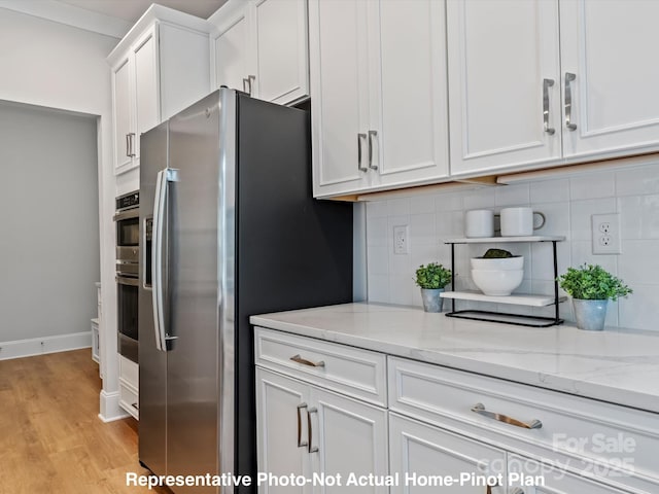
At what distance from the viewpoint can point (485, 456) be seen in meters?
1.05

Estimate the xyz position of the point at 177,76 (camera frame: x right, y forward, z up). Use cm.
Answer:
(-92, 274, 103)

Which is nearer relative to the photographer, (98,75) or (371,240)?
(371,240)

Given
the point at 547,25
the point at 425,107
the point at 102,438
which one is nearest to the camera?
the point at 547,25

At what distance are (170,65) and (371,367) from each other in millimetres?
2266

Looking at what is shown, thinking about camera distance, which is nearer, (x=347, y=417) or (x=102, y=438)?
(x=347, y=417)

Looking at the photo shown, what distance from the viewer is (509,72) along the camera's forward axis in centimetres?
132

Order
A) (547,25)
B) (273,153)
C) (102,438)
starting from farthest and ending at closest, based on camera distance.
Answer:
(102,438)
(273,153)
(547,25)

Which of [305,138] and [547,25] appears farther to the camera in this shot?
[305,138]

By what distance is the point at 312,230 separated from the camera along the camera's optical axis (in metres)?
2.02

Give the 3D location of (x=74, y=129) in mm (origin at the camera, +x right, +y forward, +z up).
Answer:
(-3085, 5465, 1427)

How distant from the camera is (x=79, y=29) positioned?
3.27 meters

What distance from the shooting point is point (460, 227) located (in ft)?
5.97

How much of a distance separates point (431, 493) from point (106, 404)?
2.76 meters

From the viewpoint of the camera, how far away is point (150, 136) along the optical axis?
2.25 meters

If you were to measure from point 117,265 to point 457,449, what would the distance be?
2762 mm

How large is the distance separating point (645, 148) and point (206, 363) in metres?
1.60

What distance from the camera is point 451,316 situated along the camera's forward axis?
5.48 feet

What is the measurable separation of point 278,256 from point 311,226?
23cm

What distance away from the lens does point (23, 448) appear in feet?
8.84

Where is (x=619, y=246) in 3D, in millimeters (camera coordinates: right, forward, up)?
(890, 1386, 2)

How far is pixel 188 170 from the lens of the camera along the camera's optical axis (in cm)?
193

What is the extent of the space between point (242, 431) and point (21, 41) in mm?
2995
